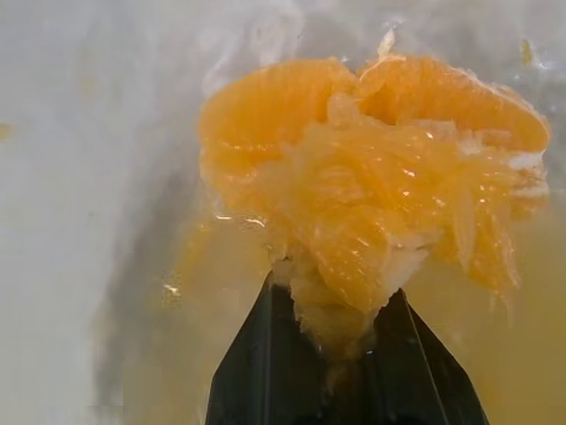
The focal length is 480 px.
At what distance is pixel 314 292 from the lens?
0.07 metres

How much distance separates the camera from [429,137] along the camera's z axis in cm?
7.9

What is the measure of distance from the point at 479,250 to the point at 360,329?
0.02 m

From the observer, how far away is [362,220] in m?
0.07

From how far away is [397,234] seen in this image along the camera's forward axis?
68mm

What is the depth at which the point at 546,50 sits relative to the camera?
0.13 meters

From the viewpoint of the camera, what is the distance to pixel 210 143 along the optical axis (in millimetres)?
87

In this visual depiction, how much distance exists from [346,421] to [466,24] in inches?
4.25

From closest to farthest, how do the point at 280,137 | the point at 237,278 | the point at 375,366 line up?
the point at 375,366 < the point at 280,137 < the point at 237,278

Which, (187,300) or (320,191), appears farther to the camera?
(187,300)

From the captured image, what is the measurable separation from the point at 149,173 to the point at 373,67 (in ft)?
0.20

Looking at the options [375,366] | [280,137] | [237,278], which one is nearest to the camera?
[375,366]

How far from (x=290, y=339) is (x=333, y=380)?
10 mm

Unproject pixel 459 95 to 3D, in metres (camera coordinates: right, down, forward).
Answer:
(0.031, -0.021, 0.085)

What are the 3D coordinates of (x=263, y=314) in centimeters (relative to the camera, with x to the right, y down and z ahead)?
(-0.3, 1.5, 7.0)

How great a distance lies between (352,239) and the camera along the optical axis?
0.07m

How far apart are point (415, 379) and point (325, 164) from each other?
0.109ft

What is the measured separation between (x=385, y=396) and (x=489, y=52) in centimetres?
10.3

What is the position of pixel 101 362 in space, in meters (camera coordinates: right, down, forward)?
(-0.042, 0.035, 0.109)

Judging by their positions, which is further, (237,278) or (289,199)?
(237,278)

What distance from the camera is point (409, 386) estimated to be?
0.06 meters

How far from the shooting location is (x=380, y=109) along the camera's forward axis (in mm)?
84

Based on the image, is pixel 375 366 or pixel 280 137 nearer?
pixel 375 366
